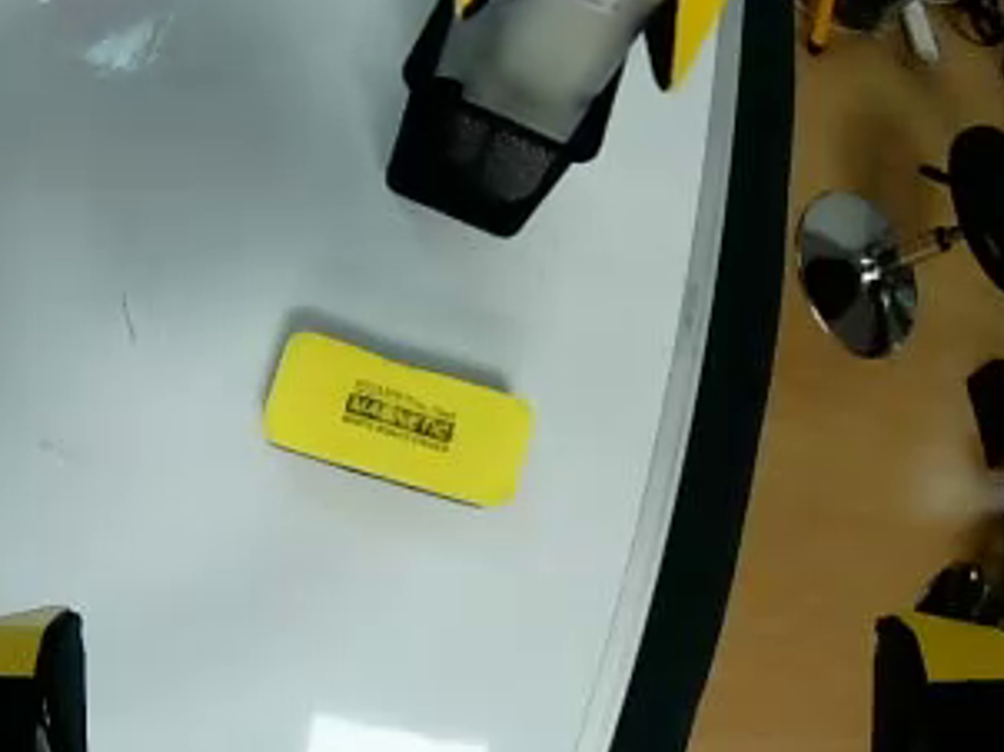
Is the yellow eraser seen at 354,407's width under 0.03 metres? no
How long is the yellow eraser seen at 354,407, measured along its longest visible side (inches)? About 4.3 inches, I think.
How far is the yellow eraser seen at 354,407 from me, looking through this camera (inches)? Depth: 11.2 inches.
